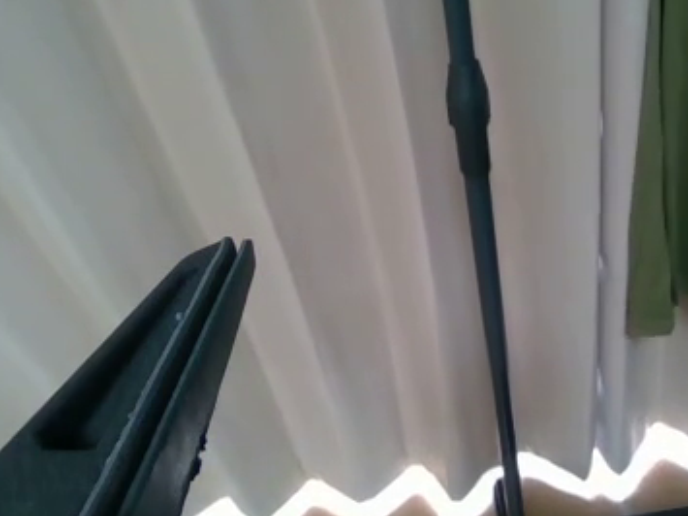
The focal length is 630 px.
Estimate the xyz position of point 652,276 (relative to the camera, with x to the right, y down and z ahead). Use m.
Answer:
(0.397, 0.022, 0.780)

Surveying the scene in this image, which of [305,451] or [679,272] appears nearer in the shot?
[679,272]

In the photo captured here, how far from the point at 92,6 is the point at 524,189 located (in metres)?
0.491

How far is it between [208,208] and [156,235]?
0.078m

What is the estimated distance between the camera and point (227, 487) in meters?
1.117

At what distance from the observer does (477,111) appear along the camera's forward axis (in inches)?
19.90

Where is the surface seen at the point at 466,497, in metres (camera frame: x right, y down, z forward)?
(0.215, 0.423, 1.097)

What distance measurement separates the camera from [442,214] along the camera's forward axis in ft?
2.506

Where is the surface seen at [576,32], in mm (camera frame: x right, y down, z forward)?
(232, -227, 621)

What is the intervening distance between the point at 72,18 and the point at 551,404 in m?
0.807

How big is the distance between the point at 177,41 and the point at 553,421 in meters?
0.770

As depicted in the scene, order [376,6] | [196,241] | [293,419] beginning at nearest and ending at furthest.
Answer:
1. [376,6]
2. [196,241]
3. [293,419]

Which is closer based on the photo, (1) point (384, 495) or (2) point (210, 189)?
(2) point (210, 189)

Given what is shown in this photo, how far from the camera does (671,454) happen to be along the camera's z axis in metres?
1.049

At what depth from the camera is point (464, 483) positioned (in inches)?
42.70

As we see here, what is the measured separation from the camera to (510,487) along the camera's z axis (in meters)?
0.815

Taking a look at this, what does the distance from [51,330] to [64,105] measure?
0.337 meters

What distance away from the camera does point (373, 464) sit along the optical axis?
1101 millimetres

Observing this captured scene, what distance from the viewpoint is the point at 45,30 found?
0.664 metres

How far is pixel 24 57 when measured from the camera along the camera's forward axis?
673 mm

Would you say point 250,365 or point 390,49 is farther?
point 250,365

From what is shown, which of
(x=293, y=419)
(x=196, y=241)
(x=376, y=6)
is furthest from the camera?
(x=293, y=419)

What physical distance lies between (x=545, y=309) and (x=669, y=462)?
45.1 centimetres
